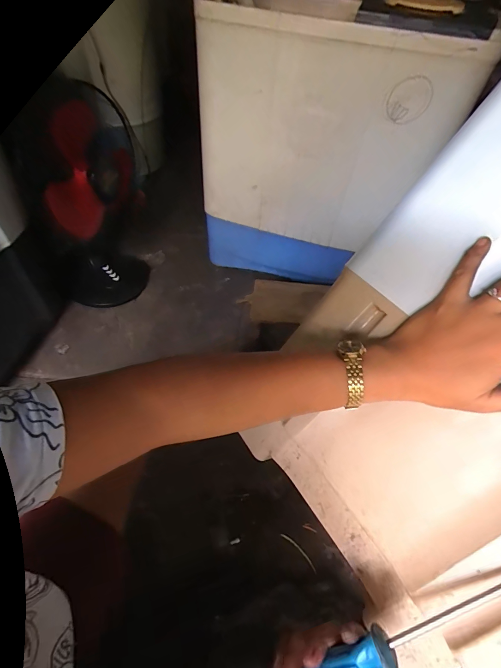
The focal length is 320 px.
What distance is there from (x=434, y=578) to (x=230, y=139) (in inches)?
42.08

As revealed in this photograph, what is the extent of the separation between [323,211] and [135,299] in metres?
0.697

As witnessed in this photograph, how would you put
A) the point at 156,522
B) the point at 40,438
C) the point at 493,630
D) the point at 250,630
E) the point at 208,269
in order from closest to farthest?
the point at 40,438 → the point at 493,630 → the point at 250,630 → the point at 156,522 → the point at 208,269

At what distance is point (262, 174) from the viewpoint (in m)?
1.022

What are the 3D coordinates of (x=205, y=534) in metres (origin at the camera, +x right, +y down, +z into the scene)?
(-0.102, 0.450, 0.725)

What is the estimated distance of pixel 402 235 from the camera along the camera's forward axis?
1.064 ft

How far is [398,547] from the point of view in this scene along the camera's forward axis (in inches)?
11.83

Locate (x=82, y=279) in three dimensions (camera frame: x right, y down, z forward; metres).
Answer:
(-0.557, -0.180, 1.074)

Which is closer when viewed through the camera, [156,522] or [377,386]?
[377,386]

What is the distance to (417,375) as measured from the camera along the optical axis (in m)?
0.275

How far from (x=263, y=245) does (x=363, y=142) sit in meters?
0.430

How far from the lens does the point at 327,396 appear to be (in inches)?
11.21

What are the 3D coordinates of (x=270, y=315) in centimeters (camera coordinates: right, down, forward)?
(6.3, -5.9, 101.3)

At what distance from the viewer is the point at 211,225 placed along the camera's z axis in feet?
3.860

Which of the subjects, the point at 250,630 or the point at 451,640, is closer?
the point at 451,640

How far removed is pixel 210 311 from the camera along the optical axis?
3.538 feet

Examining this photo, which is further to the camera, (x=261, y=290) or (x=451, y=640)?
(x=261, y=290)

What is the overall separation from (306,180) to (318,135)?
122mm

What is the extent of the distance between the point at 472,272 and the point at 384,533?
0.253 m

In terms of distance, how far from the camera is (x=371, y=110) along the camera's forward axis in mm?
815

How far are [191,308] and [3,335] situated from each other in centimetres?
51.8

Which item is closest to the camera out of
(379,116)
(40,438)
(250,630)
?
(40,438)

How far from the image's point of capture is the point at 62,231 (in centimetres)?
93.7
